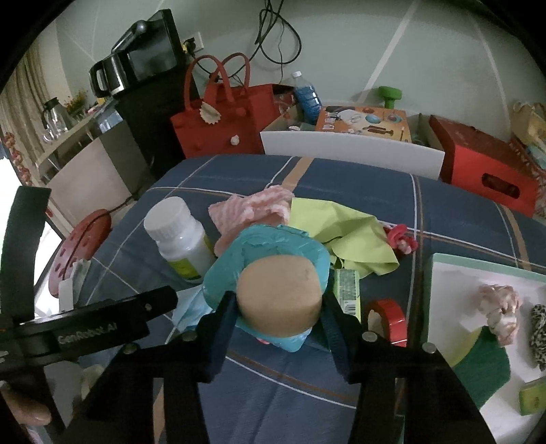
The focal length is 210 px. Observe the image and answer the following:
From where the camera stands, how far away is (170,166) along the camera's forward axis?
58.0cm

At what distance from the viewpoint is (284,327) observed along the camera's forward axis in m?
0.103

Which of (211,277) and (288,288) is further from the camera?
(211,277)

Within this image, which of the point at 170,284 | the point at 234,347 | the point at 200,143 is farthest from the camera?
the point at 200,143

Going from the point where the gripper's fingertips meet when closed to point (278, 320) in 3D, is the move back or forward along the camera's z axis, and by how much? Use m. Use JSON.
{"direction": "back", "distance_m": 0.027}

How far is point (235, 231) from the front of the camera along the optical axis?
7.79 inches

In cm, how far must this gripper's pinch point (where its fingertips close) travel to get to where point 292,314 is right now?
2.8

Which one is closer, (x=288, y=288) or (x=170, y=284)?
(x=288, y=288)

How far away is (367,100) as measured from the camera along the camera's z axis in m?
0.510

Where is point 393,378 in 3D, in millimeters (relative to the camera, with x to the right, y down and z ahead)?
(38, 44, 49)

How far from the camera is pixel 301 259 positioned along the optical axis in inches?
4.80

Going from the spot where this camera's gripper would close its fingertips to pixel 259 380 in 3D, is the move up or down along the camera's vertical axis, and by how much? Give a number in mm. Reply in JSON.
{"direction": "down", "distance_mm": 91}

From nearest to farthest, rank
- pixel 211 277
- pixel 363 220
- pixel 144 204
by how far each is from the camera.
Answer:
pixel 211 277 → pixel 363 220 → pixel 144 204

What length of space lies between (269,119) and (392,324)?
1.679 ft

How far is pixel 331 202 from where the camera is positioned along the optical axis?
233 millimetres

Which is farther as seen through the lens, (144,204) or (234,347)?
(144,204)

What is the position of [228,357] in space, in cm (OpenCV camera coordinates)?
(-4.7, 11.4, 17.9)

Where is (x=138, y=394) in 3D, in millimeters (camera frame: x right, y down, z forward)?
(-46, 51, 44)

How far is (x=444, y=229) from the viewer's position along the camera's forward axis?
0.722 ft

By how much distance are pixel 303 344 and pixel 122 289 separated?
0.271 m

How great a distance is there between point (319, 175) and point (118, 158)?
0.822m

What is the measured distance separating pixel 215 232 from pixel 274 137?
274 mm

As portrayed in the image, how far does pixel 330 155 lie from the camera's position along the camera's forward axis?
0.399 meters

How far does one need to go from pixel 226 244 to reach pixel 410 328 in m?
0.199

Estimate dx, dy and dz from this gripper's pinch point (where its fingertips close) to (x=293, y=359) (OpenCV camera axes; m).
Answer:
(0.015, 0.071, 0.040)

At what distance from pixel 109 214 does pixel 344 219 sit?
1.936 feet

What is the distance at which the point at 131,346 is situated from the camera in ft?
0.205
